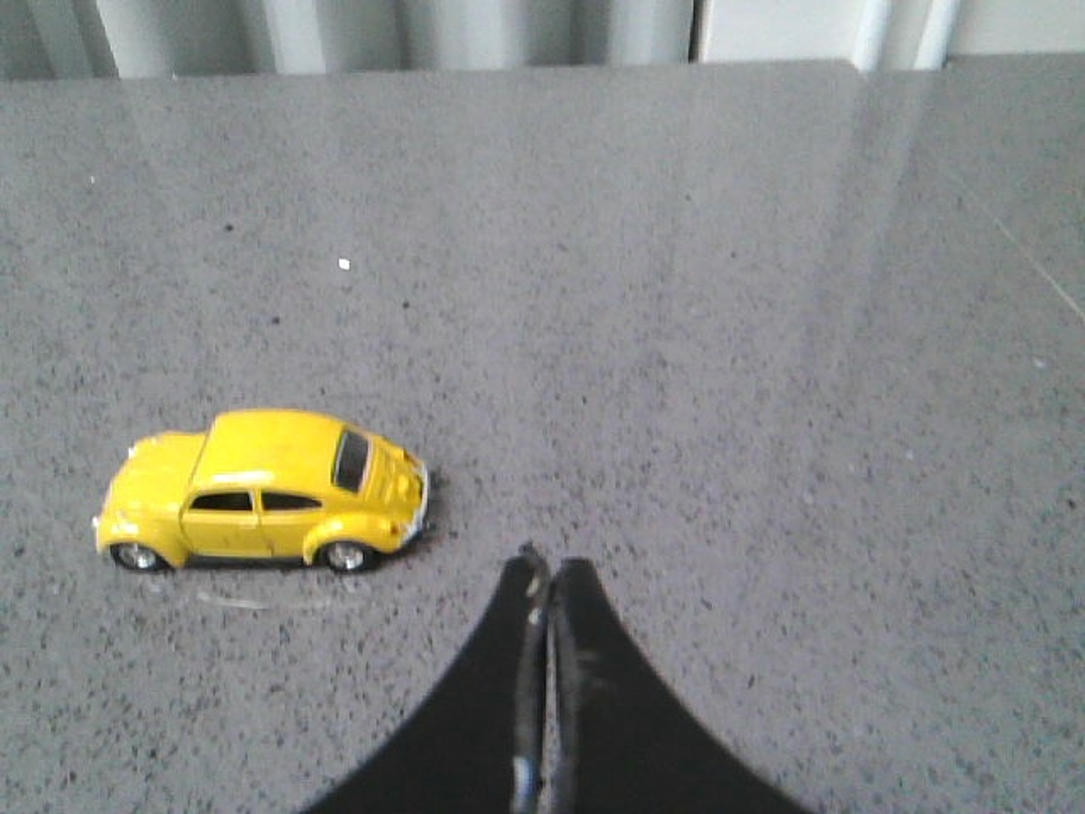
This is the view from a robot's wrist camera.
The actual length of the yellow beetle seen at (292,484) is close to 10.5 cm.
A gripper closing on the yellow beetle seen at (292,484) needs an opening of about 4.9 cm.
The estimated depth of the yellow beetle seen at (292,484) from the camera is 26.6 cm.
